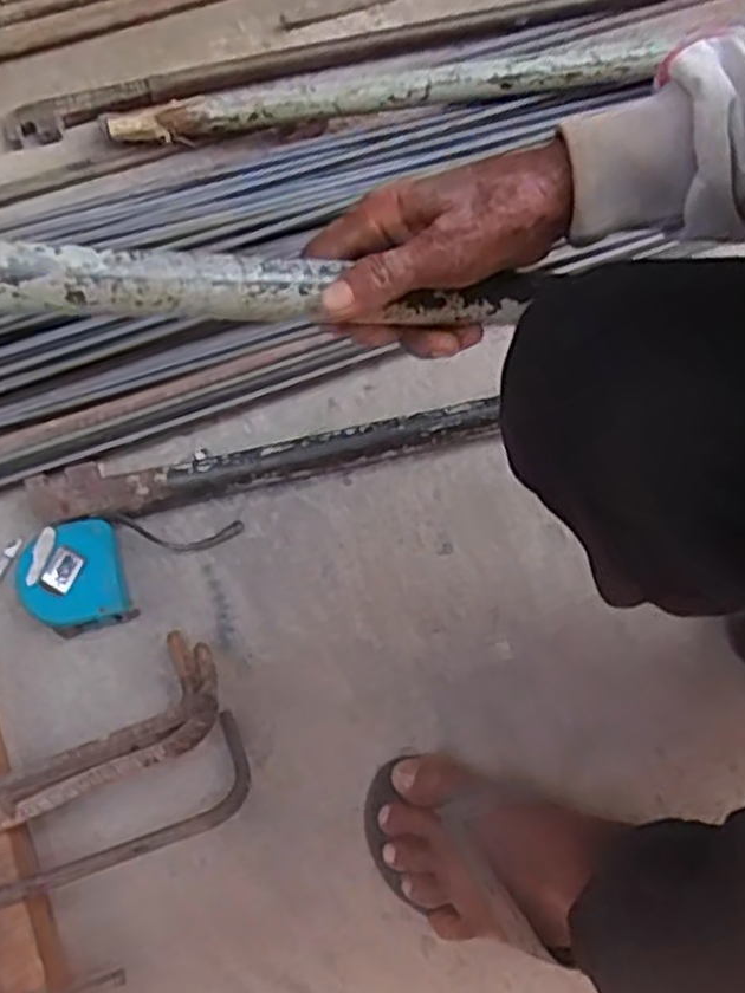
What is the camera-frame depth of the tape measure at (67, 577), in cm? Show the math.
Opposite edges: (53, 524), (81, 633)
Physical size parallel to the image plane ≈ 8.5 cm
Size in pixels = sqrt((81 - 53)^2 + (633 - 524)^2) = 113 px
Focal length ≈ 890 px
Depth = focal length * physical size / size in pixels = 890 * 8.5 / 113 = 66.9 cm
